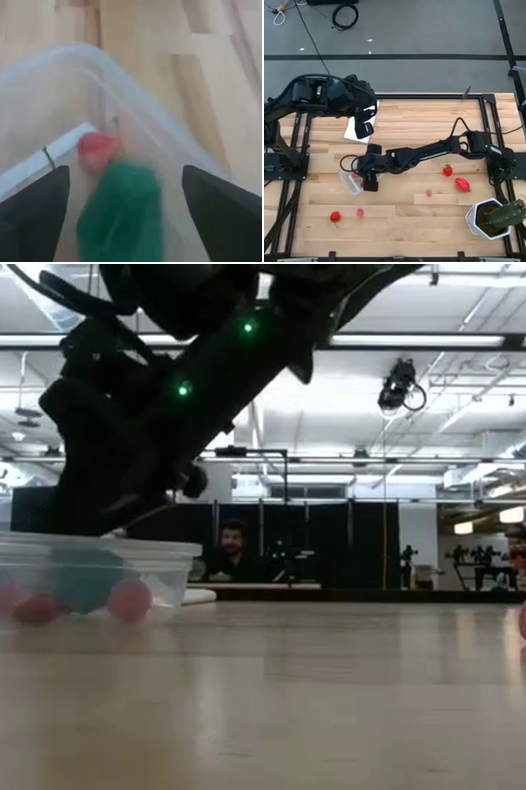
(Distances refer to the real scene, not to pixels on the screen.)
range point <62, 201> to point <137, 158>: 90 mm.
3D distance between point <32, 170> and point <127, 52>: 135 mm.
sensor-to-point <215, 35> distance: 251 mm.
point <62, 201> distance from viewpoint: 90 mm.
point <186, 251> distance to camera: 154 mm.
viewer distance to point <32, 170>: 156 mm.
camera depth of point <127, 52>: 220 mm.
